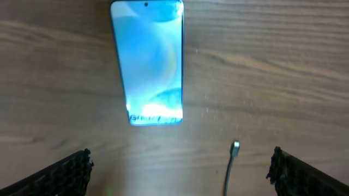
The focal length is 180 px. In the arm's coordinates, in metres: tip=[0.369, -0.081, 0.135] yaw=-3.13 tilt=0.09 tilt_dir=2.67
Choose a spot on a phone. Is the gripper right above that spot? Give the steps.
Phone: at (148, 60)
Where the gripper would land: (165, 73)
Error right in the image ≈ -0.019 m
Error up in the image ≈ 0.015 m
Image right, in the arm's axes = (cos(yaw), sin(yaw)) = (cos(-3.13), sin(-3.13)) = (-1.000, -0.012)
Image up, in the arm's axes = (-sin(yaw), cos(yaw)) = (0.012, -1.000)
Move = error right × image right + error up × image up = -0.019 × (-1.000, -0.012) + 0.015 × (0.012, -1.000) = (0.019, -0.015) m
Target = tip + move = (0.369, -0.081) + (0.019, -0.015) = (0.388, -0.096) m
Distance to move = √(0.019² + (-0.015)²) = 0.024 m
Lined up (within 0.02 m)? 0.024 ≥ 0.02, so no
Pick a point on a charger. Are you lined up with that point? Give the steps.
Charger: at (230, 165)
Where the gripper would land: (165, 73)
Error right in the image ≈ 0.115 m
Error up in the image ≈ -0.181 m
Image right, in the arm's axes = (cos(yaw), sin(yaw)) = (cos(-3.13), sin(-3.13)) = (-1.000, -0.012)
Image up, in the arm's axes = (-sin(yaw), cos(yaw)) = (0.012, -1.000)
Move = error right × image right + error up × image up = 0.115 × (-1.000, -0.012) + (-0.181) × (0.012, -1.000) = (-0.117, 0.180) m
Target = tip + move = (0.369, -0.081) + (-0.117, 0.180) = (0.252, 0.099) m
Distance to move = √((-0.117)² + 0.180²) = 0.215 m
Lined up (within 0.02 m)? 0.215 ≥ 0.02, so no
